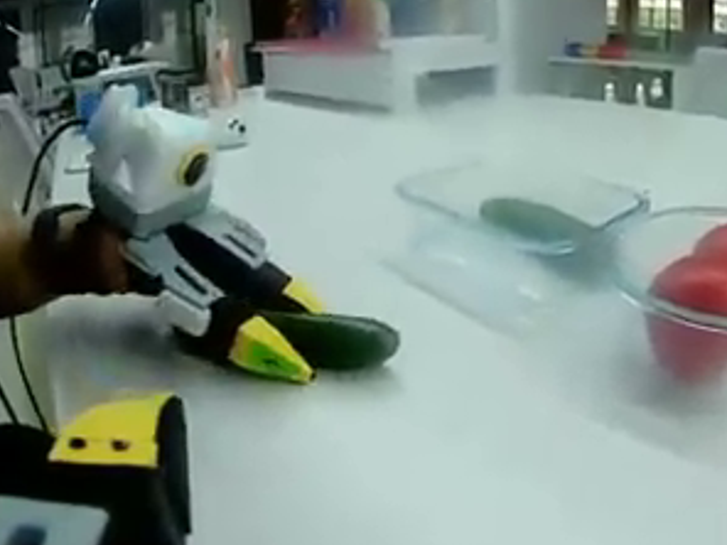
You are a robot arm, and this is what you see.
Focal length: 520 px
- From this vantage point, how far off is point (163, 214)? Tell me briefly.
- It's about 12.1 inches away.
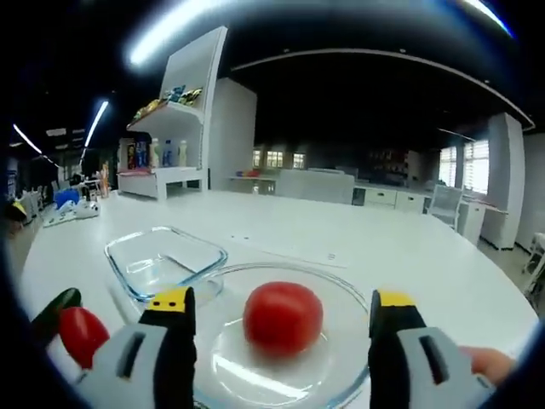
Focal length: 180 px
- From this vantage point, how far off is point (340, 285)? Tell me briefly.
- It's about 9.8 inches away.
